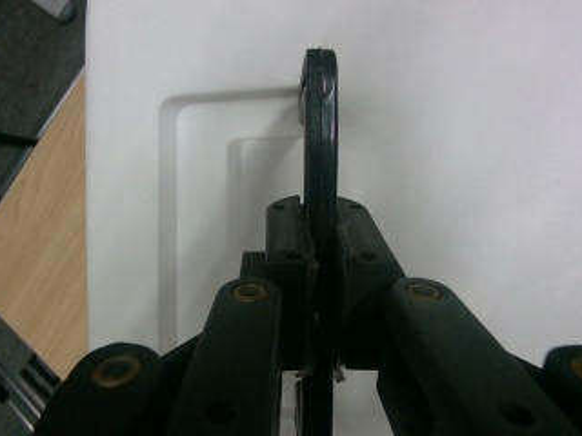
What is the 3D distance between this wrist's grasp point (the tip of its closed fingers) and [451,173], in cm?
7.8

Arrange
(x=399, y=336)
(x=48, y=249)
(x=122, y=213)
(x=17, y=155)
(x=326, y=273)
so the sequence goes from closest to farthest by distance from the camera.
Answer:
1. (x=399, y=336)
2. (x=326, y=273)
3. (x=122, y=213)
4. (x=48, y=249)
5. (x=17, y=155)

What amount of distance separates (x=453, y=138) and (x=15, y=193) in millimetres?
408

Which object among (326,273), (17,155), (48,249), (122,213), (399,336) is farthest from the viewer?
(17,155)

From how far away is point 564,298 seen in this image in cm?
15.1

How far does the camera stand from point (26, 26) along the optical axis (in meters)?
1.200

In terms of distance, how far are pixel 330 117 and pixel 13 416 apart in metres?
1.356

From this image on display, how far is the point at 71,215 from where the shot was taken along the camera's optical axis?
0.363 metres

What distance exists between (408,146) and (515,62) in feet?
0.157

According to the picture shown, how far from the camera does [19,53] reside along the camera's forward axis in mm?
1193

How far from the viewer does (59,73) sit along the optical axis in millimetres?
1146

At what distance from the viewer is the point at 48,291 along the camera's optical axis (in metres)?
0.358

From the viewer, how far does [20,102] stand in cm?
116.4

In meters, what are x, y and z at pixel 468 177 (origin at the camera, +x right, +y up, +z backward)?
(0.069, 0.016, -0.157)

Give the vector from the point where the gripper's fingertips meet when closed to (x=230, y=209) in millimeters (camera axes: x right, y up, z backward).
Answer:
(-33, 11, -68)

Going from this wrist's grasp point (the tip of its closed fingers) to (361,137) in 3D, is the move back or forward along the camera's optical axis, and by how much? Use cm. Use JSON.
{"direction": "forward", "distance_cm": 5.1}

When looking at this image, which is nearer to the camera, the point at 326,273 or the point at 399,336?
the point at 399,336

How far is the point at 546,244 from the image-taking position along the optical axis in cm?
15.1

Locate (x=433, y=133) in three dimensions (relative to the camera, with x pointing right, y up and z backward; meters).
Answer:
(0.057, 0.034, -0.159)

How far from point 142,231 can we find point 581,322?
18.4 centimetres

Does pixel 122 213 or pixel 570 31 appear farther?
pixel 122 213

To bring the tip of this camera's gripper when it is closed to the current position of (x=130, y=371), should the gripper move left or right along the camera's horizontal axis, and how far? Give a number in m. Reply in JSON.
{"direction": "left", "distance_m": 0.029}

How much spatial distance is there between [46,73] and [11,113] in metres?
0.164

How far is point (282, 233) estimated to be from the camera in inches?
3.55

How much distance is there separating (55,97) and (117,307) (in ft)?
3.944

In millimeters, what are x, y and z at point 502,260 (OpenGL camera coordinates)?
(82, -17, -156)
